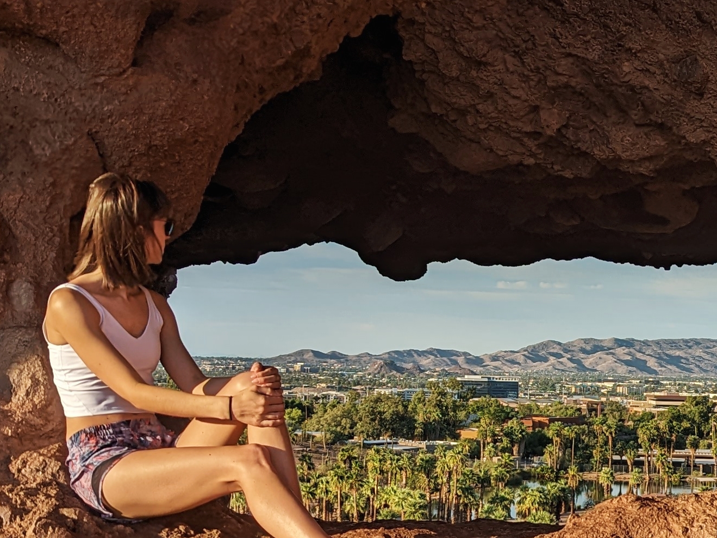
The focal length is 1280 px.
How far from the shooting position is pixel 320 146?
8120mm

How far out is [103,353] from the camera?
4179 millimetres

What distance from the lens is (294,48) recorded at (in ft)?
18.8

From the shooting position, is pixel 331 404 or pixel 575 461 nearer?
pixel 575 461

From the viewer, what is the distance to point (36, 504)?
175 inches

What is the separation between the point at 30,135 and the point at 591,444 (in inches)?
2218

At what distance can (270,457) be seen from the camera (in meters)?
3.98

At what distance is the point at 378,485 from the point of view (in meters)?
42.4

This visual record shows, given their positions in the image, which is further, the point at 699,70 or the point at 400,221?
the point at 400,221

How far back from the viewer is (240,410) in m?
3.98

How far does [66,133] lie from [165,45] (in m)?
0.55

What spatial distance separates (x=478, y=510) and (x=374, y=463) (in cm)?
606

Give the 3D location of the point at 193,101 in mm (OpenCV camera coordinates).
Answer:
(-613, -637, 5294)

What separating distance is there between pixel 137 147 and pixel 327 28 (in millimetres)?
1095

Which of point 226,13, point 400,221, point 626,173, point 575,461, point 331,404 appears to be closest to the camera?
point 226,13

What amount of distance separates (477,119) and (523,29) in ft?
2.04

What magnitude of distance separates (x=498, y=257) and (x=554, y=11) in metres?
3.89

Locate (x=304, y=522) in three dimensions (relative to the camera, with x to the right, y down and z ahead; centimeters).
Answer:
(-16, 75, 383)

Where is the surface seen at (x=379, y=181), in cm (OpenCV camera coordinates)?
(16, -56, 857)

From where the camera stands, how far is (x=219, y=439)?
4.35 metres

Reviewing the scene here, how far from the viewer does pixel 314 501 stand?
36321 millimetres

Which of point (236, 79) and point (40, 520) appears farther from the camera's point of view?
point (236, 79)

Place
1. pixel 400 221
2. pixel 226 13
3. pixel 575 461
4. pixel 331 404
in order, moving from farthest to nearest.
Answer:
pixel 331 404
pixel 575 461
pixel 400 221
pixel 226 13
